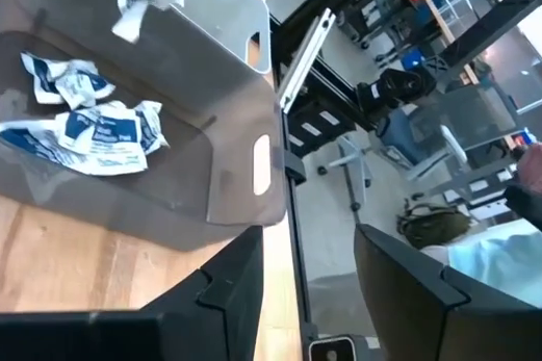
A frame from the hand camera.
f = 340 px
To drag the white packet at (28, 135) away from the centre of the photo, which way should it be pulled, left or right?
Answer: left
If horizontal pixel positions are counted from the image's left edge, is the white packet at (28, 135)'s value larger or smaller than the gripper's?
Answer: smaller
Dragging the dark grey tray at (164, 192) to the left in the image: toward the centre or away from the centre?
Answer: away from the centre
